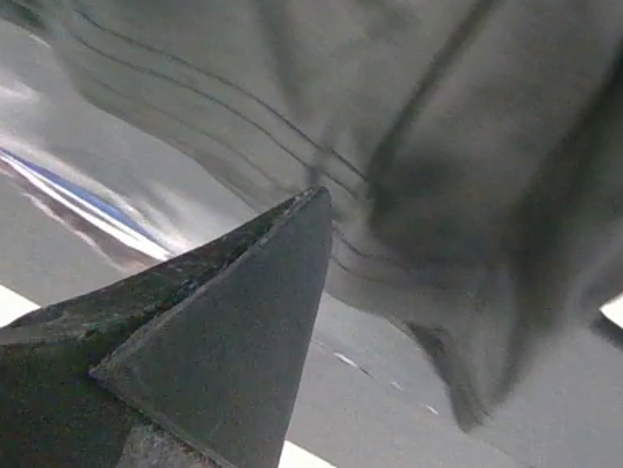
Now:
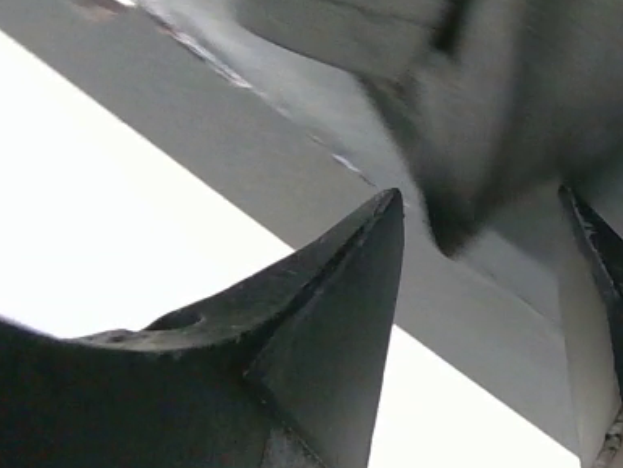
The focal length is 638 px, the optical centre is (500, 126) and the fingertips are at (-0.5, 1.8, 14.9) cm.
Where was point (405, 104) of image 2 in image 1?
[439, 332]
